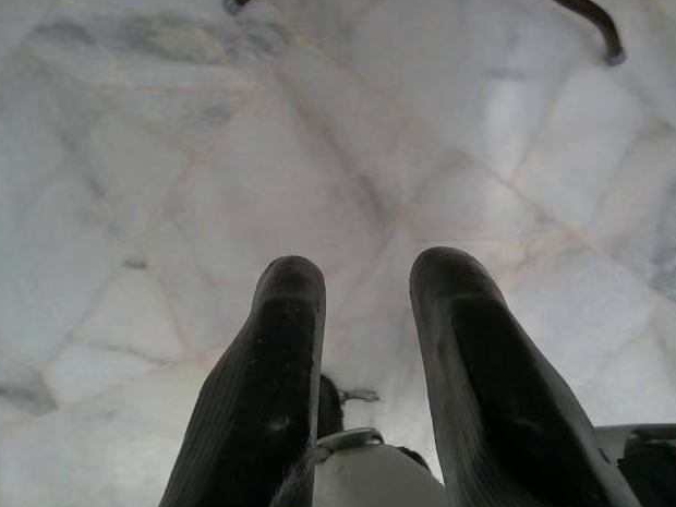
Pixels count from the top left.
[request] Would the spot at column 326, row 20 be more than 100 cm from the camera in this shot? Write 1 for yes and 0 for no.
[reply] 0
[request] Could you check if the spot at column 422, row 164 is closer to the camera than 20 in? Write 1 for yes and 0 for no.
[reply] 0
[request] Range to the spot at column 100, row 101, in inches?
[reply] 26.4 in
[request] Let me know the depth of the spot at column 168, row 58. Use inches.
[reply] 26.9 in
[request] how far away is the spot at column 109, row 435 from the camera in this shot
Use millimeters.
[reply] 634 mm
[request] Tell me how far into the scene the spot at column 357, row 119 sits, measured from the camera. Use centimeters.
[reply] 69.0 cm
